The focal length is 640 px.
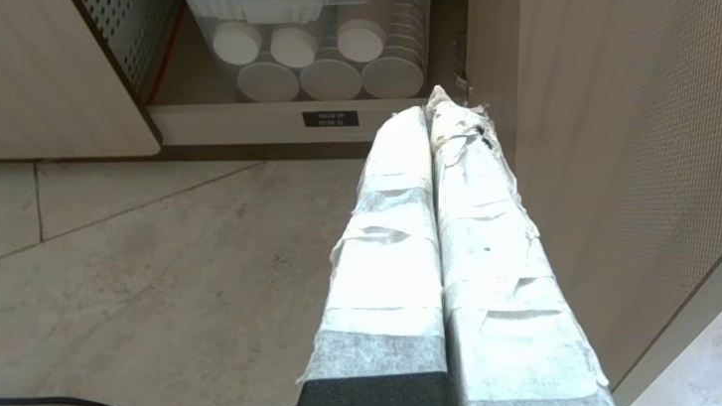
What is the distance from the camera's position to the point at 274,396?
737 millimetres

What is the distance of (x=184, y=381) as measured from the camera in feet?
2.49

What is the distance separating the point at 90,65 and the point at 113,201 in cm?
24.2

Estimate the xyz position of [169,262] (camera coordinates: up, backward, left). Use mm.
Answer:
(-76, -843, 248)

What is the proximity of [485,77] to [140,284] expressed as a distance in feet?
1.70

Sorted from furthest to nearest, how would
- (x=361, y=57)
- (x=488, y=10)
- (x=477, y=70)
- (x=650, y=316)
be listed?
(x=361, y=57) → (x=477, y=70) → (x=488, y=10) → (x=650, y=316)

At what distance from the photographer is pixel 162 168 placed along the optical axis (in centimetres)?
92.4

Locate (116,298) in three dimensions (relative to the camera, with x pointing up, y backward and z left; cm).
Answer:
(-11.9, -82.3, 30.8)

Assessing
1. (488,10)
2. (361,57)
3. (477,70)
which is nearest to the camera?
(488,10)

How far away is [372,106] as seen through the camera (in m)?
0.79

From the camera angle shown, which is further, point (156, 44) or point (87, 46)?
point (156, 44)

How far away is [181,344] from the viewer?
782mm

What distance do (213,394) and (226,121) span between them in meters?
0.34

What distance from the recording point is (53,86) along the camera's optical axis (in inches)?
29.76

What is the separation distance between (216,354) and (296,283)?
0.12 m

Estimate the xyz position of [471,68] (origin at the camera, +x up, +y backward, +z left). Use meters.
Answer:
(0.143, -0.670, -0.117)

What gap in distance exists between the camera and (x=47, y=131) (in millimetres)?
840

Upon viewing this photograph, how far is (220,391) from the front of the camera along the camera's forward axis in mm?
746

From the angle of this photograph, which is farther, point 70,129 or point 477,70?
point 70,129

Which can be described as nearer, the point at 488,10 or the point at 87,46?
the point at 488,10

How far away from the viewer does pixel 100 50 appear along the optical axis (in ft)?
2.28

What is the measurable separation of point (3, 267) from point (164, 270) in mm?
224

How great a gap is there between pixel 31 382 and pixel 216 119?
384 mm
